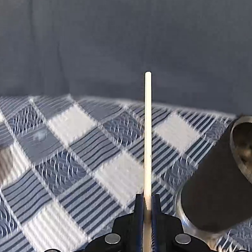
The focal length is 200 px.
The black cylindrical holder @ (239, 180) or the grey sofa @ (178, 40): which one is farther away from the camera?
The grey sofa
Work out how far point (243, 217) is from the camera's viewpoint. Measure in cm.
16.6 cm
what is distance of point (120, 4) to the camera
Measure in cm.
26.7 cm
From where this photo was taken, how far away is point (6, 210) in cm?
24.8 cm
What's the distance to point (161, 246) from the camera position in cm?
6.7 cm
How much deeper does point (50, 179) sit in the image than point (234, 173) in cm?
13.9 cm
What's the distance from my viewpoint to point (71, 32) in cm?
30.6 cm
Tell me how far it is between the grey sofa @ (178, 40) and point (243, 217). Measure in cm.
28.7 cm
